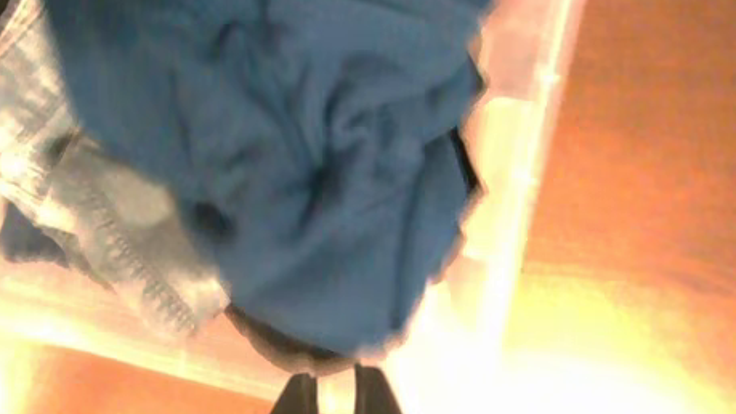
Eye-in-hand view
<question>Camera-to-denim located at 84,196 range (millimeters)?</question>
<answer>277 mm.</answer>
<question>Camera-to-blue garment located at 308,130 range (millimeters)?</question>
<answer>259 mm.</answer>
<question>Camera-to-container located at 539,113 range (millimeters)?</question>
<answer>267 mm.</answer>
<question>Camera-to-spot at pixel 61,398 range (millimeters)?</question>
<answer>403 mm.</answer>
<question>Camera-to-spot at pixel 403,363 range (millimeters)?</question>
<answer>335 mm.</answer>
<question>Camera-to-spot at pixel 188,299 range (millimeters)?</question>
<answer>275 mm.</answer>
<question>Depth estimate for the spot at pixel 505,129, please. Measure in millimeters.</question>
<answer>280 mm.</answer>
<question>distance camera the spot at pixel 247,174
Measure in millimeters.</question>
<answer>249 mm.</answer>
